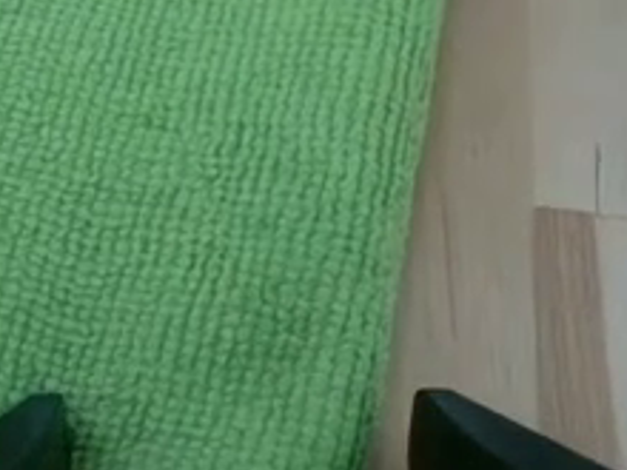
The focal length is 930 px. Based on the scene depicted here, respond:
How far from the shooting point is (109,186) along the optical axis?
0.12 m

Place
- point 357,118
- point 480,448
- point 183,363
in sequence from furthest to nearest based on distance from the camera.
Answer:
1. point 357,118
2. point 183,363
3. point 480,448

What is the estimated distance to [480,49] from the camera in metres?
0.15

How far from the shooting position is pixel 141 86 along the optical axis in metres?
0.13

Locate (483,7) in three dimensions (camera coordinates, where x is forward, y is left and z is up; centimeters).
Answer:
(15.3, -2.5, 3.6)

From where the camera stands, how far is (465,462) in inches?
3.66

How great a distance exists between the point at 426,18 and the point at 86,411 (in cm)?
7.8

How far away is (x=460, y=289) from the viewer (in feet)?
0.43

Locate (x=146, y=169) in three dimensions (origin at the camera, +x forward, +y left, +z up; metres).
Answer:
(0.124, 0.023, 0.009)

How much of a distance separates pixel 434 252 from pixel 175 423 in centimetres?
4.5

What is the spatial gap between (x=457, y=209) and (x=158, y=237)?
0.04 meters

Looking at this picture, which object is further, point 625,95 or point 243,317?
point 625,95

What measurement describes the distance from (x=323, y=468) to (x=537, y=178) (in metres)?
0.06

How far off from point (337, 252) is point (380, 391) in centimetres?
1.9

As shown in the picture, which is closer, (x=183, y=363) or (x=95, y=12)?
(x=183, y=363)

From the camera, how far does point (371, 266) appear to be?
0.12 m

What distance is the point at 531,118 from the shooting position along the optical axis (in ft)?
0.47

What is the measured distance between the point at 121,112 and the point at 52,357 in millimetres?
37

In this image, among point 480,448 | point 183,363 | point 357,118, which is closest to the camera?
point 480,448

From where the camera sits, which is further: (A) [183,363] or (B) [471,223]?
(B) [471,223]

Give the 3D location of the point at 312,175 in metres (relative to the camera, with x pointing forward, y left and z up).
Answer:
(0.129, 0.001, 0.008)

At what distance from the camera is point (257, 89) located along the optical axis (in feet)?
0.44

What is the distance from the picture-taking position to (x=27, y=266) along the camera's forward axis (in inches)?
4.53
